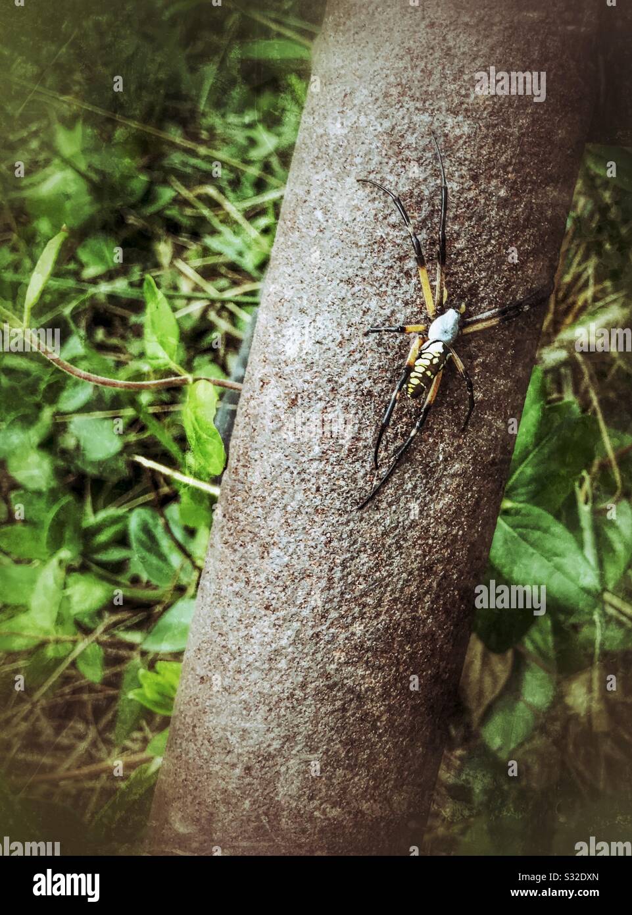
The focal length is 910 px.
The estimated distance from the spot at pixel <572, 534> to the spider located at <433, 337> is 0.08 m.
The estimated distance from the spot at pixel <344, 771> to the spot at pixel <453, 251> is 0.12 m.
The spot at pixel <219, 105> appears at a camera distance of 0.24 m.
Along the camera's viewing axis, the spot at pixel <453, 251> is 0.20 m out.
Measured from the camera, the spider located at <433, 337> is 0.20 m away.
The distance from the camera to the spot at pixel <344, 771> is 0.20 m.
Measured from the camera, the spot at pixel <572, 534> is 0.24 m away.
